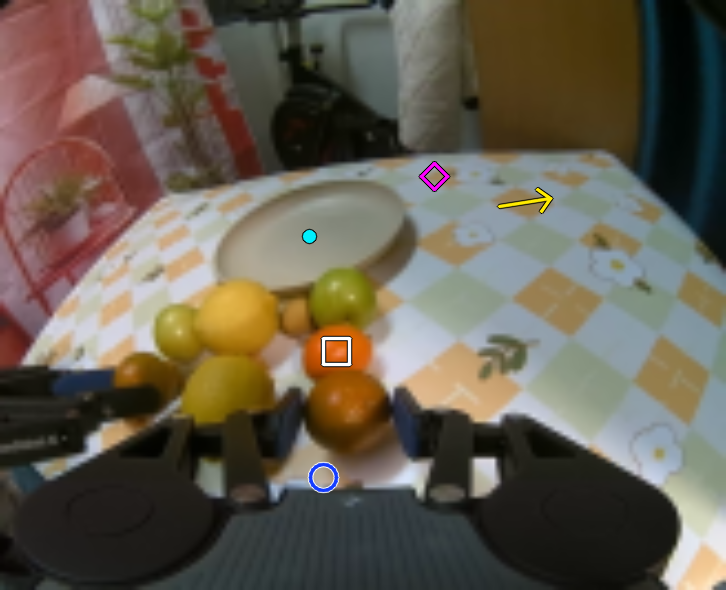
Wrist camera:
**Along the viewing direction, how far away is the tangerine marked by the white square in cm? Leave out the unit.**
20.0

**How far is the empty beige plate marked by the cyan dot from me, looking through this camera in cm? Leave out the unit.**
35.3

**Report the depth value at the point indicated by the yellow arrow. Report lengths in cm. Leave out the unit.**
32.0

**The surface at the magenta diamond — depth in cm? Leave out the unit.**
40.9

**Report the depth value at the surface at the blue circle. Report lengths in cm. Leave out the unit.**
17.7

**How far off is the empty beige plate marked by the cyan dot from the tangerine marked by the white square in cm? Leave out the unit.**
18.9

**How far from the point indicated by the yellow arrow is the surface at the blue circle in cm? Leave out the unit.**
36.2

